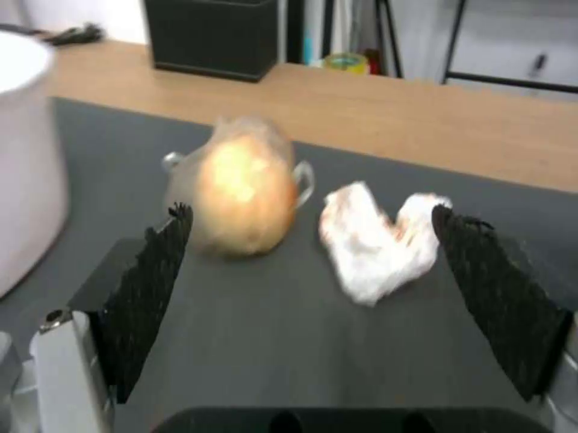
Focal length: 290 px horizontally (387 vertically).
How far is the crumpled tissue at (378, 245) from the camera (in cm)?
17.9
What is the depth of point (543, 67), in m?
2.333
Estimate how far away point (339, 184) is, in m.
0.261
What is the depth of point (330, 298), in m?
0.182
